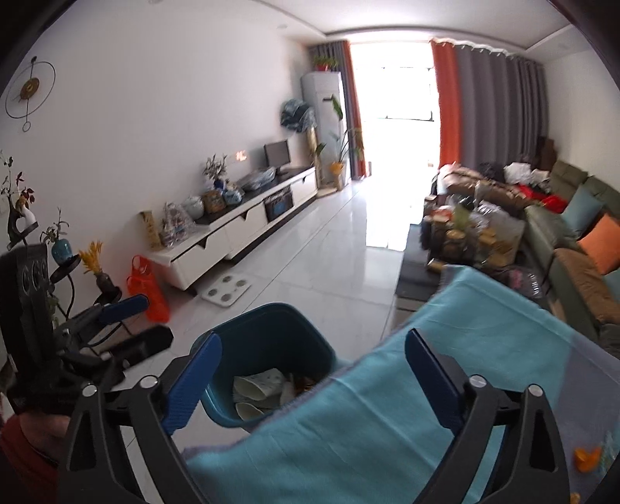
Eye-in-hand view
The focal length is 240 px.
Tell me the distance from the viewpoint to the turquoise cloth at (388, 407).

0.19 metres

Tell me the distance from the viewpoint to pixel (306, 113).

2.52 metres

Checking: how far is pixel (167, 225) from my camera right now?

1.39 metres

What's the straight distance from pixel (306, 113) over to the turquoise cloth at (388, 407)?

3.13 metres

